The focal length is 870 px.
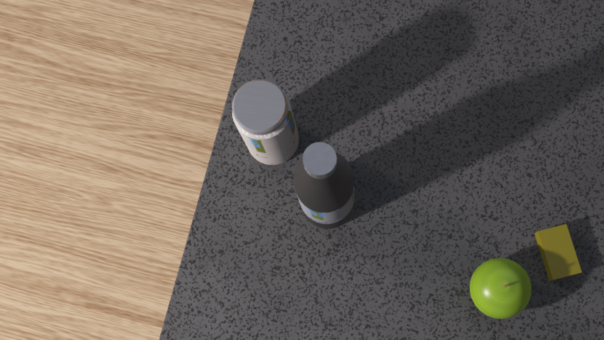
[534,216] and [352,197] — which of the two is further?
[534,216]

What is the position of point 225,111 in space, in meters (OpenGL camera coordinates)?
(-0.090, 0.069, -1.025)

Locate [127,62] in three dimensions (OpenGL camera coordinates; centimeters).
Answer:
(-40.5, 25.0, -202.5)

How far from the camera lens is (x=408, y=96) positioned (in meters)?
1.015

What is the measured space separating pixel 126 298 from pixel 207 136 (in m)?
0.402

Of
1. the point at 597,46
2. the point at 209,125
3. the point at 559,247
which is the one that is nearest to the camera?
the point at 559,247

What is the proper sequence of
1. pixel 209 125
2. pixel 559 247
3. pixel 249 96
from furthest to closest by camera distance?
pixel 209 125
pixel 559 247
pixel 249 96

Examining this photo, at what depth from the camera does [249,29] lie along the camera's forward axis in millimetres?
1044

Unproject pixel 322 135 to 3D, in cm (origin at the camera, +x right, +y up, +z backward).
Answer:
(2.4, 4.0, -101.1)

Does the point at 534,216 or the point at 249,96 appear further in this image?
the point at 534,216

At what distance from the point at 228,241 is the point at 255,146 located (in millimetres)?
135

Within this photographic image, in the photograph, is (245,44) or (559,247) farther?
(245,44)

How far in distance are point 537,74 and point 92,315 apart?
4.055 ft

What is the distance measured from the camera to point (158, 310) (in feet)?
6.238

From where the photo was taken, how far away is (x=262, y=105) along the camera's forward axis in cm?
86.9

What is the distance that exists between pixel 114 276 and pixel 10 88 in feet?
1.683

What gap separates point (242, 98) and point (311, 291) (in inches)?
9.56

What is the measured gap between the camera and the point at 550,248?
95.1cm

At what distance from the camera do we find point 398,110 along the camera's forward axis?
3.320 feet

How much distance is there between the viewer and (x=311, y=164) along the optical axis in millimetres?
768

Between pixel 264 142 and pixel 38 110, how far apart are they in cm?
125.9

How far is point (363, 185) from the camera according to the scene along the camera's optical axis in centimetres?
99.6

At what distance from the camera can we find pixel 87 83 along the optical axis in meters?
2.020
